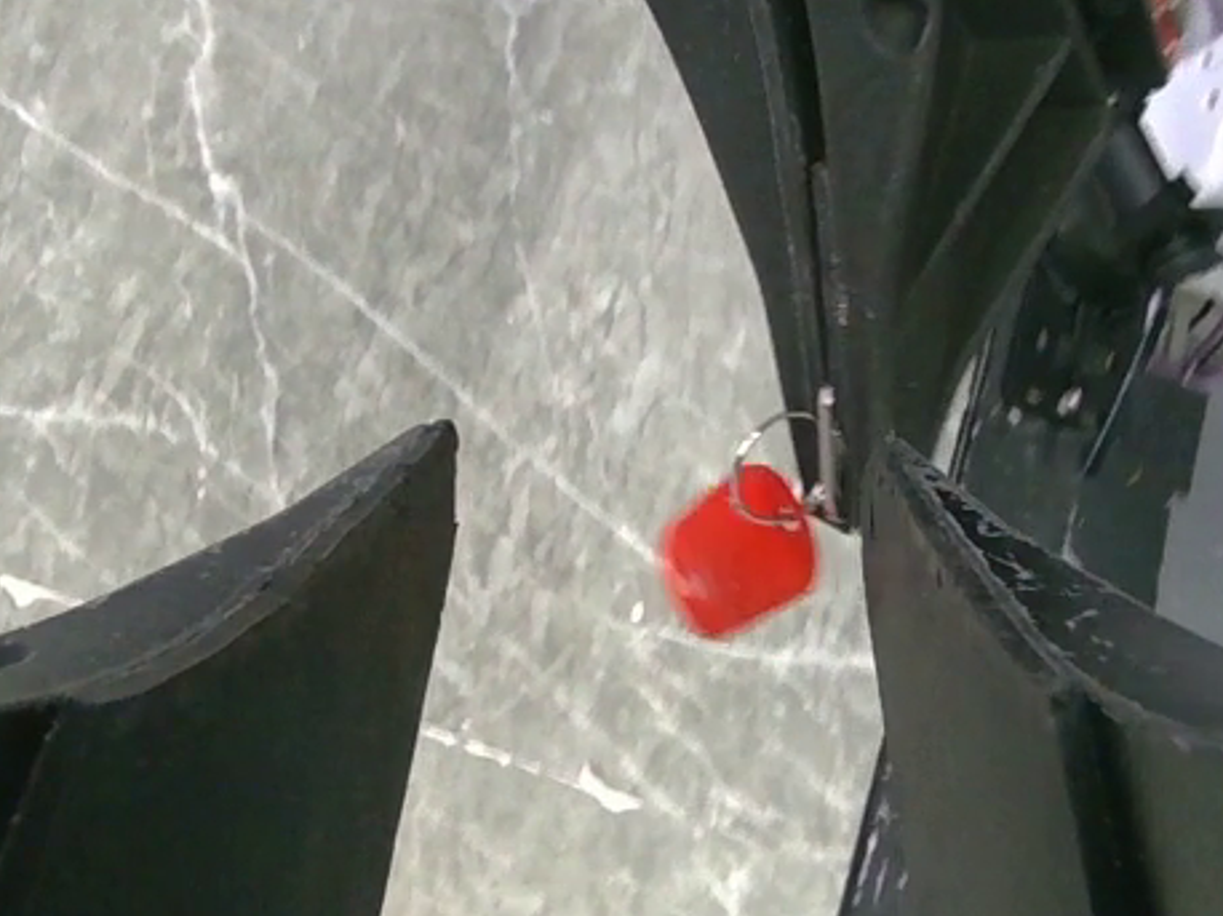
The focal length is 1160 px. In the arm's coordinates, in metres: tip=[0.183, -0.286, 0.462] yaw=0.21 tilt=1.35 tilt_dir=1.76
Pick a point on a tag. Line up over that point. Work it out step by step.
Tag: pixel (735, 559)
Where the gripper would land: (603, 774)
Offset right in the image ≈ 0.015 m
Offset up in the image ≈ -0.002 m
Image right, in the arm's axes = (cos(yaw), sin(yaw)) = (cos(0.21), sin(0.21)) = (0.978, 0.208)
Image up, in the arm's axes = (-sin(yaw), cos(yaw)) = (-0.208, 0.978)
Move = offset right * image right + offset up * image up = 0.015 * (0.978, 0.208) + (-0.002) * (-0.208, 0.978) = (0.015, 0.001) m
Goal = tip + move = (0.183, -0.286) + (0.015, 0.001) = (0.198, -0.285) m
Distance to move = sqrt(0.015^2 + 0.001^2) = 0.015 m
Lined up before the move (within 0.02 m)? 0.015 < 0.02, so yes
